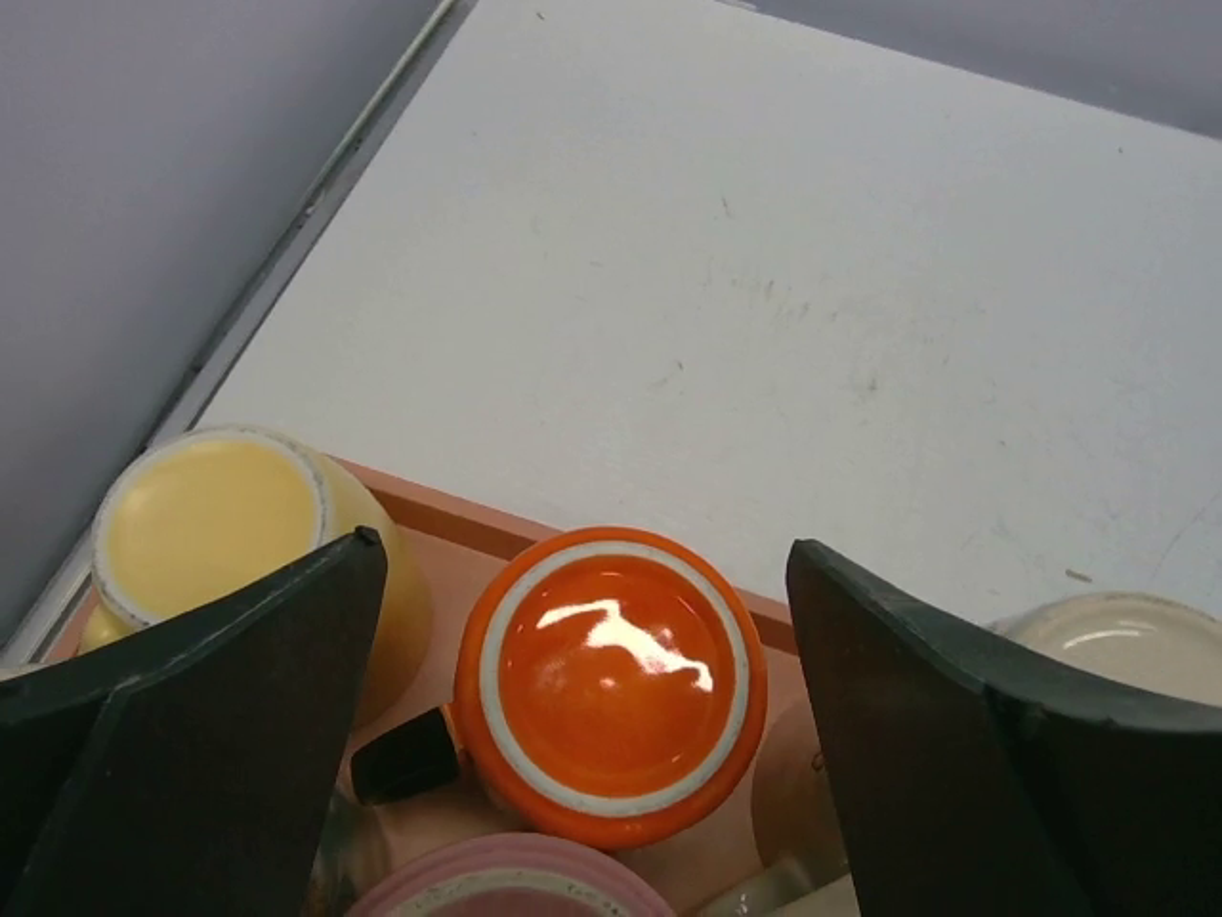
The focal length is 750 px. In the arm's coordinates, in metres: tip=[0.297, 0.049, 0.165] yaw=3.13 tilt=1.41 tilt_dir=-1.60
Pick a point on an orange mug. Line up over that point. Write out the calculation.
Orange mug: pixel (611, 679)
Going straight down, the gripper lands at: (565, 636)
Gap right in the picture ~ 0.012 m
Gap up in the picture ~ -0.011 m
Picture right, in the arm's axes = (cos(yaw), sin(yaw)) = (cos(3.13), sin(3.13)) = (-1.000, 0.012)
Picture up, in the arm's axes = (-sin(yaw), cos(yaw)) = (-0.012, -1.000)
Move = gap right * picture right + gap up * picture up = 0.012 * (-1.000, 0.012) + (-0.011) * (-0.012, -1.000) = (-0.012, 0.011) m
Target = tip + move = (0.297, 0.049) + (-0.012, 0.011) = (0.285, 0.060) m
Distance to move = sqrt((-0.012)**2 + 0.011**2) = 0.016 m
Lined up before the move (within 0.02 m)? 0.016 < 0.02, so yes
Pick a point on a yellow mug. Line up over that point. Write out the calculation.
Yellow mug: pixel (210, 516)
Going straight down, the gripper lands at: (565, 636)
Gap right in the picture ~ -0.087 m
Gap up in the picture ~ 0.018 m
Picture right, in the arm's axes = (cos(yaw), sin(yaw)) = (cos(3.13), sin(3.13)) = (-1.000, 0.012)
Picture up, in the arm's axes = (-sin(yaw), cos(yaw)) = (-0.012, -1.000)
Move = gap right * picture right + gap up * picture up = -0.087 * (-1.000, 0.012) + 0.018 * (-0.012, -1.000) = (0.087, -0.019) m
Target = tip + move = (0.297, 0.049) + (0.087, -0.019) = (0.384, 0.030) m
Distance to move = sqrt(0.087**2 + (-0.019)**2) = 0.089 m
Lined up before the move (within 0.02 m)? 0.089 >= 0.02, so no
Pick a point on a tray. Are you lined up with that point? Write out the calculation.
Tray: pixel (449, 512)
Going straight down, the gripper lands at: (565, 636)
Gap right in the picture ~ -0.043 m
Gap up in the picture ~ 0.066 m
Picture right, in the arm's axes = (cos(yaw), sin(yaw)) = (cos(3.13), sin(3.13)) = (-1.000, 0.012)
Picture up, in the arm's axes = (-sin(yaw), cos(yaw)) = (-0.012, -1.000)
Move = gap right * picture right + gap up * picture up = -0.043 * (-1.000, 0.012) + 0.066 * (-0.012, -1.000) = (0.042, -0.067) m
Target = tip + move = (0.297, 0.049) + (0.042, -0.067) = (0.339, -0.018) m
Distance to move = sqrt(0.042**2 + (-0.067)**2) = 0.079 m
Lined up (within 0.02 m)? 0.079 >= 0.02, so no
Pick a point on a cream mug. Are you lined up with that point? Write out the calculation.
Cream mug: pixel (1129, 640)
Going straight down, the gripper lands at: (565, 636)
Gap right in the picture ~ 0.111 m
Gap up in the picture ~ -0.014 m
Picture right, in the arm's axes = (cos(yaw), sin(yaw)) = (cos(3.13), sin(3.13)) = (-1.000, 0.012)
Picture up, in the arm's axes = (-sin(yaw), cos(yaw)) = (-0.012, -1.000)
Move = gap right * picture right + gap up * picture up = 0.111 * (-1.000, 0.012) + (-0.014) * (-0.012, -1.000) = (-0.111, 0.015) m
Target = tip + move = (0.297, 0.049) + (-0.111, 0.015) = (0.186, 0.064) m
Distance to move = sqrt((-0.111)**2 + 0.015**2) = 0.112 m
Lined up (within 0.02 m)? 0.112 >= 0.02, so no
